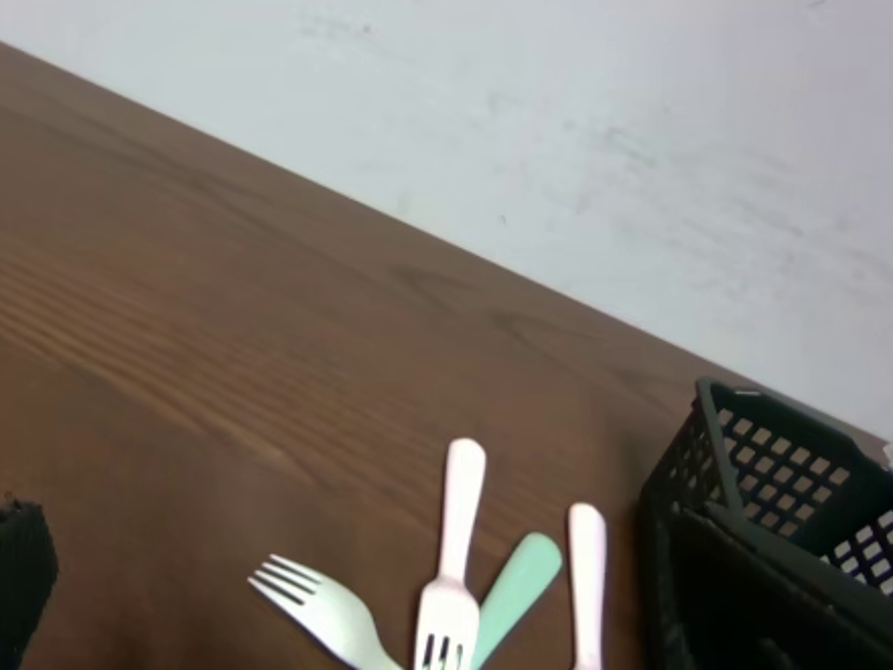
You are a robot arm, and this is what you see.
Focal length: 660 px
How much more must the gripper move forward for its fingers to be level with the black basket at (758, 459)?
9.0 inches or so.
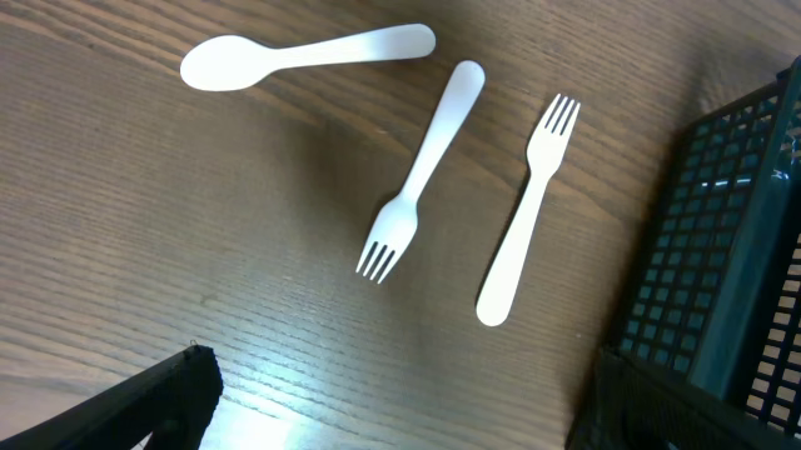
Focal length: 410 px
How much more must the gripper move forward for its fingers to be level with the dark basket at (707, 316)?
3.8 inches or so.
